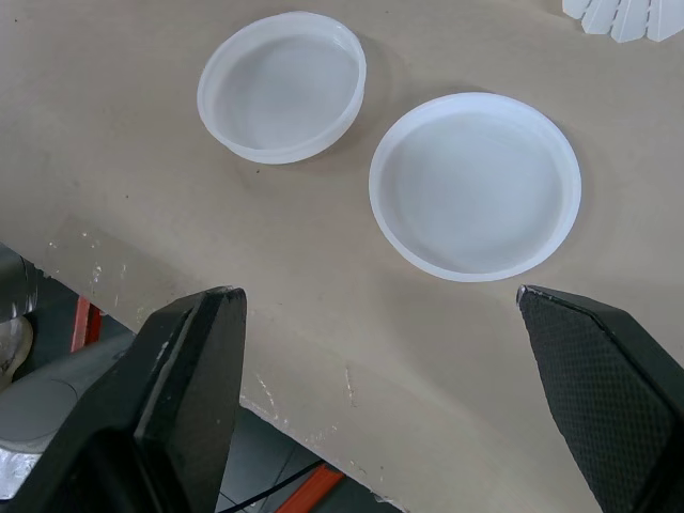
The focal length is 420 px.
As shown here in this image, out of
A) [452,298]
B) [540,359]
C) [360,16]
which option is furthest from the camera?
[360,16]

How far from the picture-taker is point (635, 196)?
136mm

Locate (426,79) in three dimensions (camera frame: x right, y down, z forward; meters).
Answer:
(0.033, -0.072, 0.165)

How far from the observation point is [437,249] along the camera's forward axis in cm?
14.5

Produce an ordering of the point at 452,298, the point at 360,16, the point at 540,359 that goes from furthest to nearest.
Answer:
the point at 360,16 → the point at 452,298 → the point at 540,359

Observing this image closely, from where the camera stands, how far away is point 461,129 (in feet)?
0.50

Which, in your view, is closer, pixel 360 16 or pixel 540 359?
pixel 540 359

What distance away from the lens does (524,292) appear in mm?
98

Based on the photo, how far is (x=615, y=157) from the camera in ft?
0.46

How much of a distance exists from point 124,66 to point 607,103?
21.3cm

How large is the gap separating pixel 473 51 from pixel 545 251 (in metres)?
0.09

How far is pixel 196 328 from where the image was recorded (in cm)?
6.9

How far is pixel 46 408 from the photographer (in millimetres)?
302

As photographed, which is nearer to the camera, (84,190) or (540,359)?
(540,359)

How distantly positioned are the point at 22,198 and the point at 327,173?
0.492 feet

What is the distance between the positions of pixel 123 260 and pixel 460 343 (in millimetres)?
139

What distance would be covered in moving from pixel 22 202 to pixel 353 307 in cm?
16.8

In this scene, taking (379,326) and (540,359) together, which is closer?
(540,359)

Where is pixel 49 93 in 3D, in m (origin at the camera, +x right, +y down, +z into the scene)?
(-0.150, -0.084, 0.207)

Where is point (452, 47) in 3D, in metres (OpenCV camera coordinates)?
(0.044, -0.086, 0.167)

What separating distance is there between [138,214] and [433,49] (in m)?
0.14

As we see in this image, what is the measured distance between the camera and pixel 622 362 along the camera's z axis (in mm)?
66

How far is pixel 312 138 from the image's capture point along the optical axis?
6.43 inches
